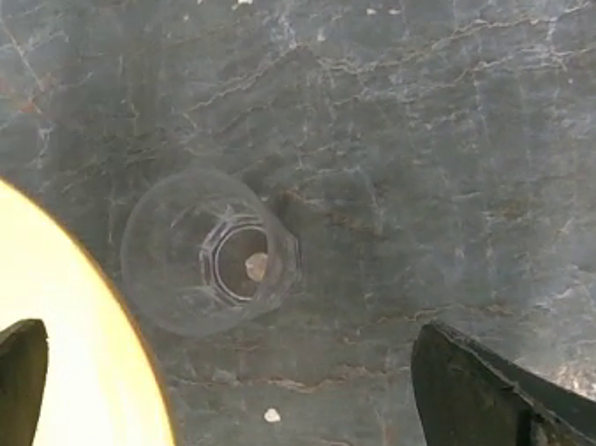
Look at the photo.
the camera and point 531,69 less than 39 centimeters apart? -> yes
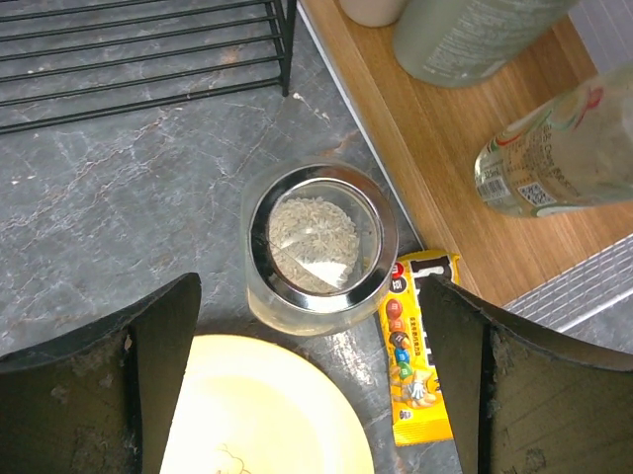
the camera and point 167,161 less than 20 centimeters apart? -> no
